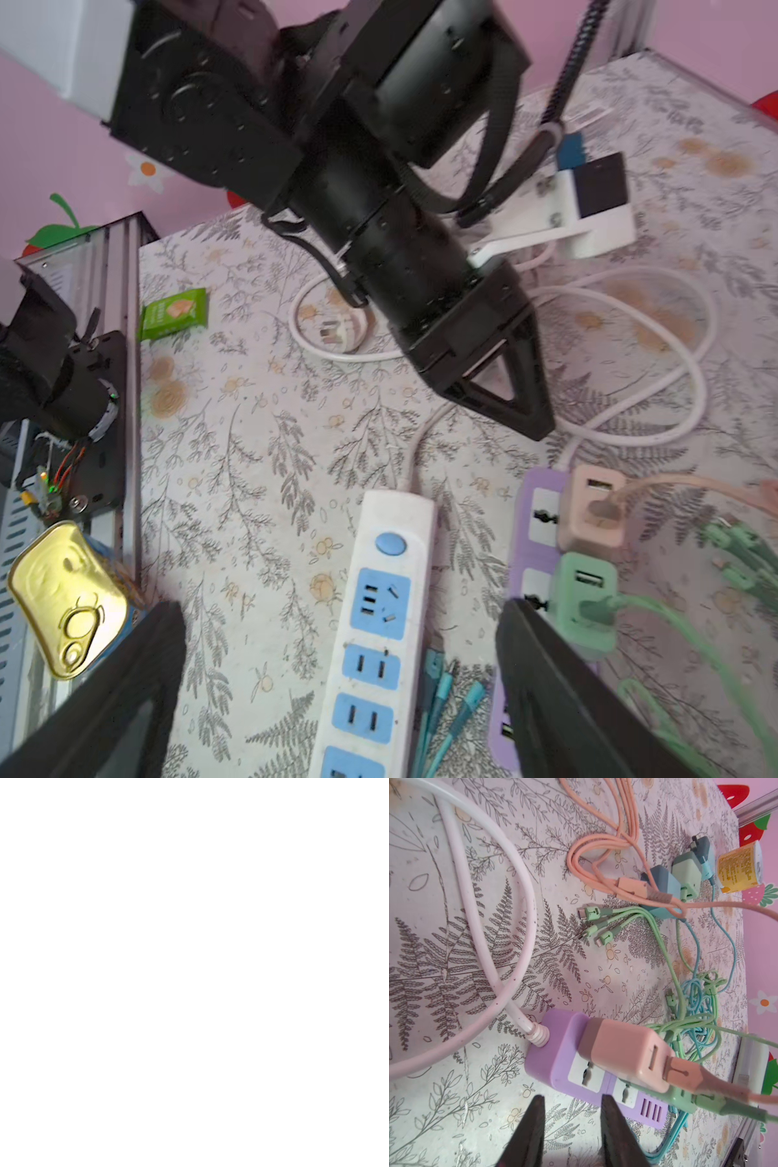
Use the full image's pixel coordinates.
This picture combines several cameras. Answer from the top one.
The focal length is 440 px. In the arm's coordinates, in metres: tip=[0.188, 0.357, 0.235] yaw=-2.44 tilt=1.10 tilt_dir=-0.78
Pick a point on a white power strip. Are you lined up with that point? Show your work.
White power strip: at (382, 607)
Where the gripper would land if it went straight down: (397, 680)
Offset right in the image ≈ -0.007 m
Offset up in the image ≈ 0.036 m
Image right, in the arm's axes = (cos(yaw), sin(yaw)) = (cos(-2.44), sin(-2.44)) = (-0.764, -0.645)
Image up, in the arm's axes = (-sin(yaw), cos(yaw)) = (0.645, -0.764)
Move = offset right × image right + offset up × image up = -0.007 × (-0.764, -0.645) + 0.036 × (0.645, -0.764) = (0.029, -0.023) m
Goal = tip + move = (0.188, 0.357) + (0.029, -0.023) = (0.217, 0.334) m
Length of the move = √(0.029² + (-0.023)²) = 0.037 m
Lined up (within 0.02 m)? 0.037 ≥ 0.02, so no
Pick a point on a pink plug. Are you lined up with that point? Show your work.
Pink plug: at (591, 512)
Where the gripper would land if it went straight down: (397, 680)
Offset right in the image ≈ 0.113 m
Offset up in the image ≈ 0.066 m
Image right, in the arm's axes = (cos(yaw), sin(yaw)) = (cos(-2.44), sin(-2.44)) = (-0.764, -0.645)
Image up, in the arm's axes = (-sin(yaw), cos(yaw)) = (0.645, -0.764)
Move = offset right × image right + offset up × image up = 0.113 × (-0.764, -0.645) + 0.066 × (0.645, -0.764) = (-0.044, -0.123) m
Goal = tip + move = (0.188, 0.357) + (-0.044, -0.123) = (0.144, 0.234) m
Length of the move = √((-0.044)² + (-0.123)²) = 0.131 m
Lined up (within 0.02 m)? 0.131 ≥ 0.02, so no
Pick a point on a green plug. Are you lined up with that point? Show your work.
Green plug: at (584, 600)
Where the gripper would land if it went straight down: (397, 680)
Offset right in the image ≈ 0.098 m
Offset up in the image ≈ 0.026 m
Image right, in the arm's axes = (cos(yaw), sin(yaw)) = (cos(-2.44), sin(-2.44)) = (-0.764, -0.645)
Image up, in the arm's axes = (-sin(yaw), cos(yaw)) = (0.645, -0.764)
Move = offset right × image right + offset up × image up = 0.098 × (-0.764, -0.645) + 0.026 × (0.645, -0.764) = (-0.058, -0.083) m
Goal = tip + move = (0.188, 0.357) + (-0.058, -0.083) = (0.130, 0.274) m
Length of the move = √((-0.058)² + (-0.083)²) = 0.101 m
Lined up (within 0.02 m)? 0.101 ≥ 0.02, so no
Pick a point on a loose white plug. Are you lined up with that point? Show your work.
Loose white plug: at (335, 332)
Where the gripper would land if it went straight down: (397, 680)
Offset right in the image ≈ -0.037 m
Offset up in the image ≈ 0.266 m
Image right, in the arm's axes = (cos(yaw), sin(yaw)) = (cos(-2.44), sin(-2.44)) = (-0.764, -0.645)
Image up, in the arm's axes = (-sin(yaw), cos(yaw)) = (0.645, -0.764)
Move = offset right × image right + offset up × image up = -0.037 × (-0.764, -0.645) + 0.266 × (0.645, -0.764) = (0.200, -0.179) m
Goal = tip + move = (0.188, 0.357) + (0.200, -0.179) = (0.388, 0.178) m
Length of the move = √(0.200² + (-0.179)²) = 0.268 m
Lined up (within 0.02 m)? 0.268 ≥ 0.02, so no
